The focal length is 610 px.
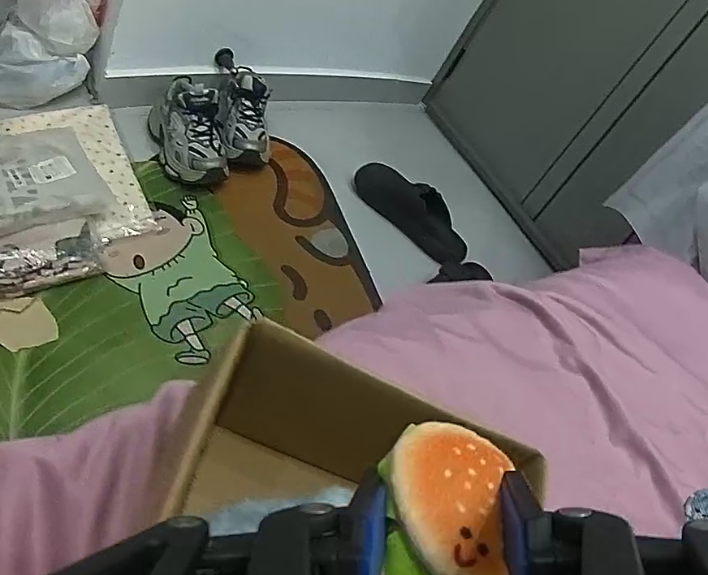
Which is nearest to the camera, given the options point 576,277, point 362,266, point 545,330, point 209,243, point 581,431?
point 581,431

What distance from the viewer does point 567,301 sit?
49.9cm

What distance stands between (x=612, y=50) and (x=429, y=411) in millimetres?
1224

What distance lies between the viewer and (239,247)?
3.379ft

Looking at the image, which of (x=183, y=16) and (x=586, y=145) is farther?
(x=586, y=145)

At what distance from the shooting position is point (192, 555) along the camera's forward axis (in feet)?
0.278

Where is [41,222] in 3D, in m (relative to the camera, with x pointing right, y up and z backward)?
(-0.478, 0.106, -0.829)

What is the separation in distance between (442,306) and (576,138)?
39.59 inches

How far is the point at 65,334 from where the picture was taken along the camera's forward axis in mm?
789

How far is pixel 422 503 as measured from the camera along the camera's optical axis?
128 mm

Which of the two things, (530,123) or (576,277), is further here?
(530,123)

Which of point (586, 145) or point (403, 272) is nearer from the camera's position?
point (403, 272)

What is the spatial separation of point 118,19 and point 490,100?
929 millimetres

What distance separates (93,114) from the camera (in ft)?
3.514

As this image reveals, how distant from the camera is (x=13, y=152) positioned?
89.4 centimetres

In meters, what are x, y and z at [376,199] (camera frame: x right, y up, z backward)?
(0.044, 0.182, -1.245)

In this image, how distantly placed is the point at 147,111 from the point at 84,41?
211 millimetres

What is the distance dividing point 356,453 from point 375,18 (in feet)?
4.162

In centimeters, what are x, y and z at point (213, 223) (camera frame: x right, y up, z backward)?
(-24.7, 11.3, -104.3)

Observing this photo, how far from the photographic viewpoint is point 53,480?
0.256 meters

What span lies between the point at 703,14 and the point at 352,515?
1293 millimetres

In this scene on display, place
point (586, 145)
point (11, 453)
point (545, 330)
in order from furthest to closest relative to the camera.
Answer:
point (586, 145), point (545, 330), point (11, 453)

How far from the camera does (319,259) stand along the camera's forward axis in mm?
1092
